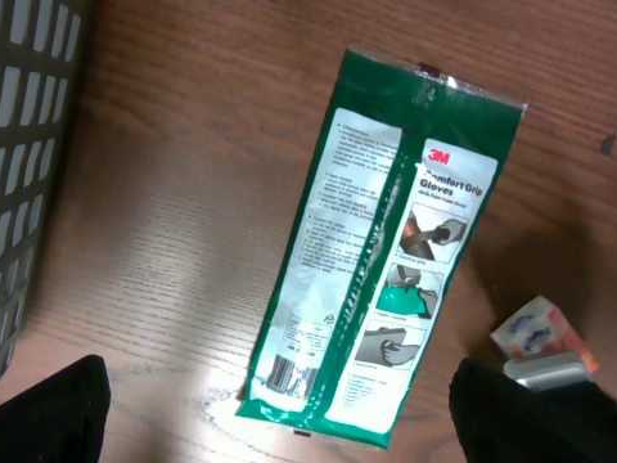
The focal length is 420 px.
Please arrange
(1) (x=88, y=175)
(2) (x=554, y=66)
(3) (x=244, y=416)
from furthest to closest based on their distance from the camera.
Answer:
(3) (x=244, y=416) → (2) (x=554, y=66) → (1) (x=88, y=175)

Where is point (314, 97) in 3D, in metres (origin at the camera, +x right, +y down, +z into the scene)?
(0.004, -0.097, 0.304)

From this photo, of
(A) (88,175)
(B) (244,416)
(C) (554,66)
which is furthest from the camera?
(B) (244,416)

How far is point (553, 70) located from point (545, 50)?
1.5 cm

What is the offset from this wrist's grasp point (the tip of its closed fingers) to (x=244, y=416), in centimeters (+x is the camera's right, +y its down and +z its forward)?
(-4.6, 12.3, 25.6)

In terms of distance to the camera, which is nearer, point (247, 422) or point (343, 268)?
point (343, 268)

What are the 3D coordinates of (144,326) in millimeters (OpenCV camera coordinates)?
(-134, 77, 331)

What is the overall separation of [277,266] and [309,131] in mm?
107

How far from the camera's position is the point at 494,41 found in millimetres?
310

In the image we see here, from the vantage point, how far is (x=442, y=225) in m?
0.33

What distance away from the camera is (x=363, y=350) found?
1.117 ft

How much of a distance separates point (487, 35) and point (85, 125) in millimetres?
297

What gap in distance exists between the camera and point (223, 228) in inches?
12.56

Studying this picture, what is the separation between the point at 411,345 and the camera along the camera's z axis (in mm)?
347

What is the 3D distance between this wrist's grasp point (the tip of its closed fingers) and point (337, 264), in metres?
0.23

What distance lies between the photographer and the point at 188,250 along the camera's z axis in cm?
32.0

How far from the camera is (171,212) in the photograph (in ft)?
1.02

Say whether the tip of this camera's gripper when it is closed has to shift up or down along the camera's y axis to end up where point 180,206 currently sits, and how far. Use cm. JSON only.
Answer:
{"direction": "up", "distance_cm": 5.3}

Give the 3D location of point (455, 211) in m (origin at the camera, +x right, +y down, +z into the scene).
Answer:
(0.111, -0.015, 0.325)

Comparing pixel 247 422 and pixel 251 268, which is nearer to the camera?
pixel 251 268

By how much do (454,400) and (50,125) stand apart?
25.0cm

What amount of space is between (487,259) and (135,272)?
28.3 centimetres

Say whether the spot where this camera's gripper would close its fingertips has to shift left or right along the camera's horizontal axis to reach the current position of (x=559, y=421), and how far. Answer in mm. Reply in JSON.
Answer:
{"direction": "right", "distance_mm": 48}

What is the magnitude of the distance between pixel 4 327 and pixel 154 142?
15.7 centimetres

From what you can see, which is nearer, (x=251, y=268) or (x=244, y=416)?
(x=251, y=268)

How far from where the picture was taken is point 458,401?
0.314 ft

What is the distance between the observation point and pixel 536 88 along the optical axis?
1.057 ft
